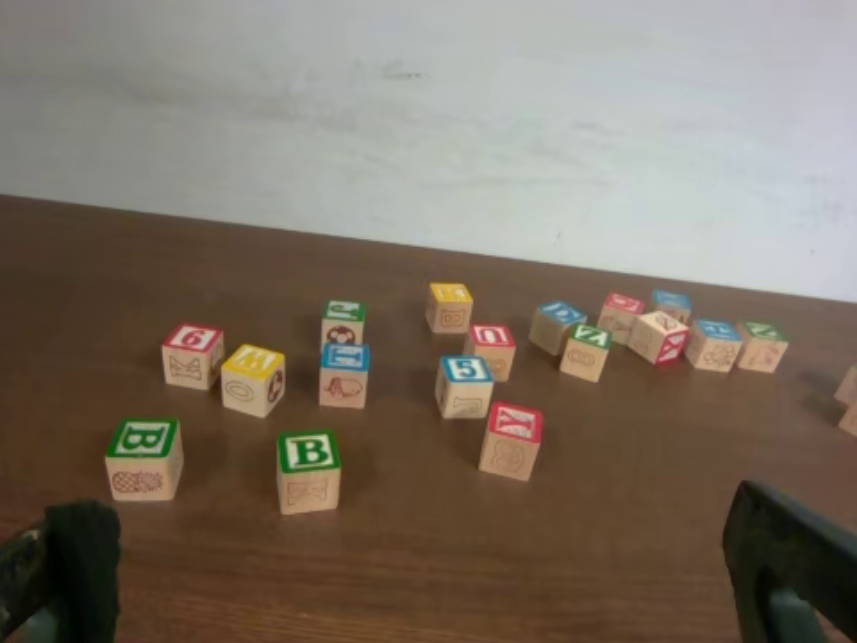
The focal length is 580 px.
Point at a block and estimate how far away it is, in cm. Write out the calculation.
Pixel: (143, 454)
Endpoints: (142, 419), (146, 498)
Apparent span = √((146 − 142)² + (498 − 419)²) = 79 px
Actual span ≈ 4.0 cm
Depth = focal length × actual span ÷ apparent span = 580 × 4.0 ÷ 79 = 29.4 cm
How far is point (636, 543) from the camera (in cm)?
31.1
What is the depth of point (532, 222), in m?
0.603
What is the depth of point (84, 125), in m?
0.578
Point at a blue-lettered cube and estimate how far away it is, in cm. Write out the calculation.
Pixel: (345, 359)
Endpoints: (342, 405), (345, 345)
Apparent span = √((345 − 342)² + (405 − 345)²) = 60 px
Actual span ≈ 3.9 cm
Depth = focal length × actual span ÷ apparent span = 580 × 3.9 ÷ 60 = 37.7 cm
